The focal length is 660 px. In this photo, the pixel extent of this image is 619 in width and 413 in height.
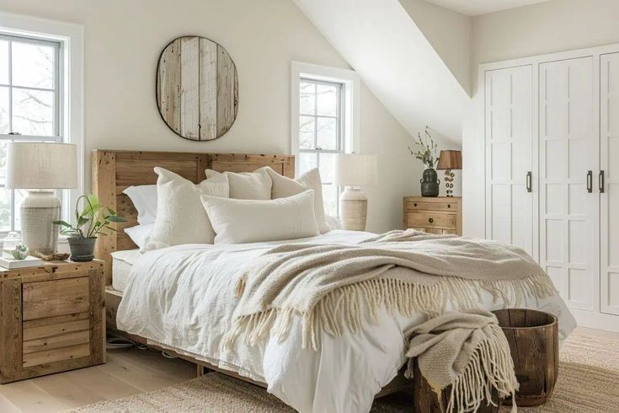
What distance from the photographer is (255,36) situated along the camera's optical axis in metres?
5.14

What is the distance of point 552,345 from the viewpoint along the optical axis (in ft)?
9.94

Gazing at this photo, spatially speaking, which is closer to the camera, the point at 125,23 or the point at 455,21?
the point at 125,23

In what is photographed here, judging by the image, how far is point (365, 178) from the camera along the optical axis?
17.6 feet

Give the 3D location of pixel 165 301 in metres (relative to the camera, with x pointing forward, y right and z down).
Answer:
(3.41, -0.74, 0.49)

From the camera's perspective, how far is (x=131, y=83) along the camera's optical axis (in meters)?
4.46

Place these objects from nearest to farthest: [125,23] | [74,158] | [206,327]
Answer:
[206,327]
[74,158]
[125,23]

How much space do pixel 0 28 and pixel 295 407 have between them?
2846mm

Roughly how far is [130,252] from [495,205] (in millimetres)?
3012

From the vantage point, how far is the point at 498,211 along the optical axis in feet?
18.0

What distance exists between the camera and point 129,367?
367 centimetres

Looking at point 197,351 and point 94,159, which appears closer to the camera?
point 197,351

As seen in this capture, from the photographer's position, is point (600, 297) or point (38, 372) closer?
point (38, 372)

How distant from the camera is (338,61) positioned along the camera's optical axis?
5758mm

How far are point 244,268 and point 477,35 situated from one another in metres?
3.53

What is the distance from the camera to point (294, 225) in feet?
13.8

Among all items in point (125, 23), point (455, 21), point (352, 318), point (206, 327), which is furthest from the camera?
point (455, 21)

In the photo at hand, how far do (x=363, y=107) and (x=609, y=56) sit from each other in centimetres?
207

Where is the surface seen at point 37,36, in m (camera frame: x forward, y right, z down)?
(4.05, -1.66, -1.04)

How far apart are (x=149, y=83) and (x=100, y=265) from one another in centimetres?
144

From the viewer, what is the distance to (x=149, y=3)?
178 inches

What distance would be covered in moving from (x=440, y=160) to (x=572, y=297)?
1.62 metres

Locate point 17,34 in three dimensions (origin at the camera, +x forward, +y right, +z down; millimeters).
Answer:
(3992, -1761, -1033)
